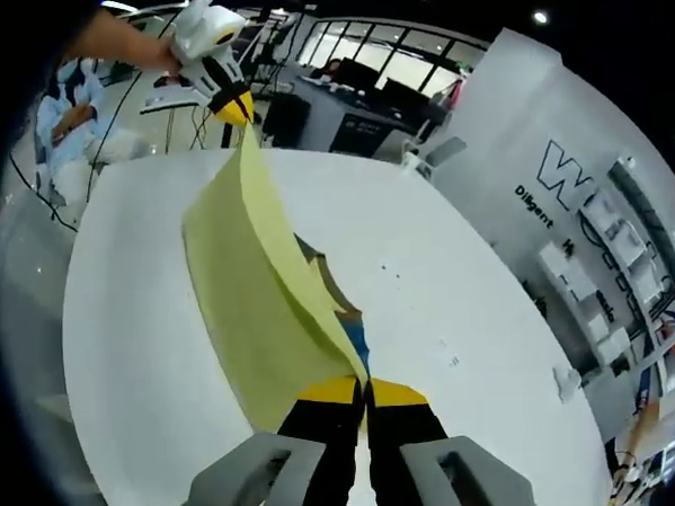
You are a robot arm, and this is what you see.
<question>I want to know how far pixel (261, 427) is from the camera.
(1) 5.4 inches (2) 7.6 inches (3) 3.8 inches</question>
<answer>2</answer>
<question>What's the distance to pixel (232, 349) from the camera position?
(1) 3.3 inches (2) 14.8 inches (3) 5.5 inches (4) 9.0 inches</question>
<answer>4</answer>
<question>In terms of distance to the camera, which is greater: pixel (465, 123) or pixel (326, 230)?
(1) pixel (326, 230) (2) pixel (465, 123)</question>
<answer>2</answer>
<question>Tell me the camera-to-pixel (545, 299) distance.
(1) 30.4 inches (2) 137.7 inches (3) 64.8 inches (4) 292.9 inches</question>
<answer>3</answer>
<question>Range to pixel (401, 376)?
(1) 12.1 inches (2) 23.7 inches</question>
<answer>1</answer>
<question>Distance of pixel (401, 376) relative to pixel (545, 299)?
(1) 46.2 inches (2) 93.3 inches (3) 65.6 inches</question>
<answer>2</answer>
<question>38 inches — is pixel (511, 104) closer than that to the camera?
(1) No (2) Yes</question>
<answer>1</answer>
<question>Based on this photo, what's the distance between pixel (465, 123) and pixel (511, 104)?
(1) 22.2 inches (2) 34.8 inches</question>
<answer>1</answer>
